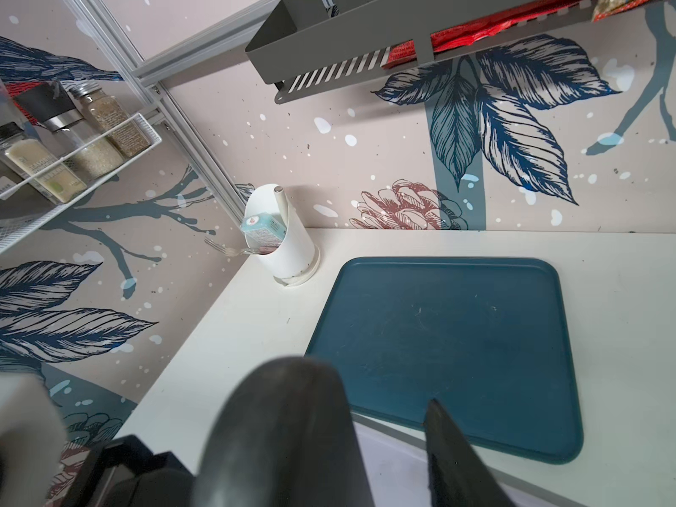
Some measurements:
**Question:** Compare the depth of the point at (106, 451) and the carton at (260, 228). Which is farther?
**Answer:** the carton at (260, 228)

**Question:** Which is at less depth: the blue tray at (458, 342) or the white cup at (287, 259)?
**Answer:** the blue tray

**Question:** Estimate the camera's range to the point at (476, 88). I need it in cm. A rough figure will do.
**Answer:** 40 centimetres

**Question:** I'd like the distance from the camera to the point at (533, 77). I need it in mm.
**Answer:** 366 millimetres

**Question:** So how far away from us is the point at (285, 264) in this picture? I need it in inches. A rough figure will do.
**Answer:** 23 inches

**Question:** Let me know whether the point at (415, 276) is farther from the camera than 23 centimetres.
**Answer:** yes

